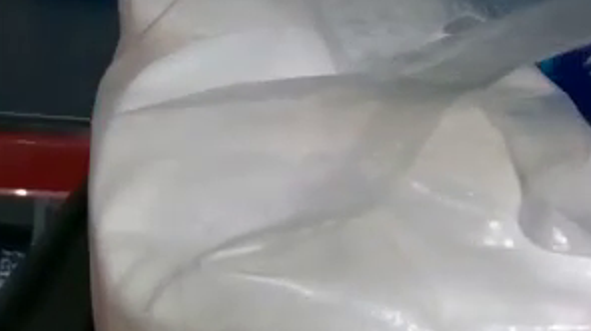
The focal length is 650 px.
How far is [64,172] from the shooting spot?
353mm

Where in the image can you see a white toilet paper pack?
(340, 220)

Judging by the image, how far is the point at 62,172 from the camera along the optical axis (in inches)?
13.90

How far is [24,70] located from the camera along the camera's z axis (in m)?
0.359

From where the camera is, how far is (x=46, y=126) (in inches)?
13.52

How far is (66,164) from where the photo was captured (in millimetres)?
349
